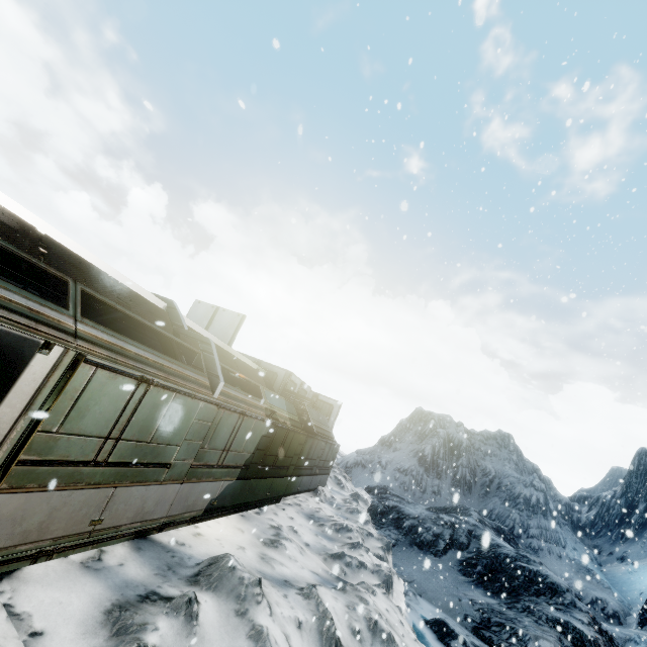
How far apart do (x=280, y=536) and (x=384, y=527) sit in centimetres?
1078

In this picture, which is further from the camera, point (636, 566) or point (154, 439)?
point (636, 566)

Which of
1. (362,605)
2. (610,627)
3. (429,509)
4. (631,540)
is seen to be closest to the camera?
(362,605)

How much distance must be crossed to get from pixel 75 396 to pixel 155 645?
3.38 m

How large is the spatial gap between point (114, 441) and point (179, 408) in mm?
1293

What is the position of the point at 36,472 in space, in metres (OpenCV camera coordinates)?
(-3.80, 1.98, 4.29)

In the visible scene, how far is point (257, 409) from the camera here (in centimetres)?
1012

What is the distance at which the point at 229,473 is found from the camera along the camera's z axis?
8.88 meters

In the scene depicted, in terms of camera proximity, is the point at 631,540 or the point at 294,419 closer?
the point at 294,419

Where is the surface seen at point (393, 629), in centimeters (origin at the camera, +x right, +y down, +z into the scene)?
(164, 712, 753)

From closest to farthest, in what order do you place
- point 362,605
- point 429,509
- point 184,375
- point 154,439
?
point 154,439, point 184,375, point 362,605, point 429,509

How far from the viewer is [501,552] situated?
15555 mm

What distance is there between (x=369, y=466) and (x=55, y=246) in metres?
33.1

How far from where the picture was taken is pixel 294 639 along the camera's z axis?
5.49 meters

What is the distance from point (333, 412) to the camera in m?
19.0

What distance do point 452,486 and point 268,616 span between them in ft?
101

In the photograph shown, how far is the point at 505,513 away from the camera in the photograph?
91.6 feet

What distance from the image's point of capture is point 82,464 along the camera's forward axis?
485 centimetres

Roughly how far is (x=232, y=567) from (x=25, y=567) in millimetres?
3015

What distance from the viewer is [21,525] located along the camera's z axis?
169 inches

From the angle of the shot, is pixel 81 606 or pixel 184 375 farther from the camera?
pixel 184 375

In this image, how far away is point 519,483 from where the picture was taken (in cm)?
2994

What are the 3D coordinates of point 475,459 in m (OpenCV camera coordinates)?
(16.18, 14.46, 34.41)
